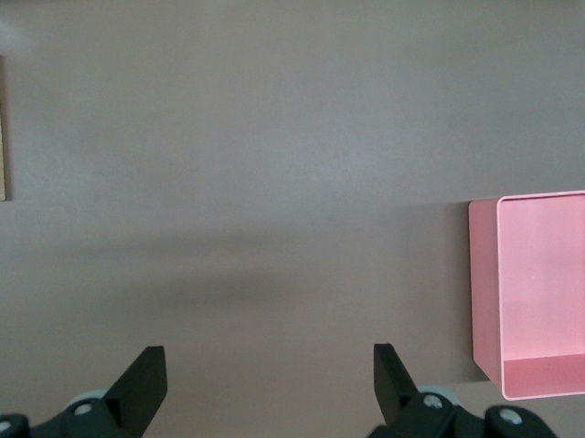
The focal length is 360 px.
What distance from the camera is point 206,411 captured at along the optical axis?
2.085 ft

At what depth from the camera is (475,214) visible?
1.956ft

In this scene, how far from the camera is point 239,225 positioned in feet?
2.01

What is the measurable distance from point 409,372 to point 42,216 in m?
0.70

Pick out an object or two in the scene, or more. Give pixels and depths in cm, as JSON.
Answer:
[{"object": "bin", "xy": [539, 284], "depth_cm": 63.7}]

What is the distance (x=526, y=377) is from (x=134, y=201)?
0.73 m

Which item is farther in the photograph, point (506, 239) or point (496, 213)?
point (506, 239)

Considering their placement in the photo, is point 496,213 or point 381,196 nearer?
point 496,213

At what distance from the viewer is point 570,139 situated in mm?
620

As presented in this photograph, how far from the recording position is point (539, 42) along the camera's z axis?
0.60 metres

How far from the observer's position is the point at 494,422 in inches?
3.67

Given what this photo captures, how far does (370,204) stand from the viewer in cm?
61.8

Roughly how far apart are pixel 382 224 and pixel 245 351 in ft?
1.09

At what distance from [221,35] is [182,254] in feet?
1.24

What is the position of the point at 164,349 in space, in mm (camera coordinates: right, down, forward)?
(-230, 230, 624)

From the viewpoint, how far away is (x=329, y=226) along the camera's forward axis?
61.8cm

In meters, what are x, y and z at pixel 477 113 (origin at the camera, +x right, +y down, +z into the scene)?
(0.318, -0.186, 0.611)

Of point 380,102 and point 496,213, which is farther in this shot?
point 380,102
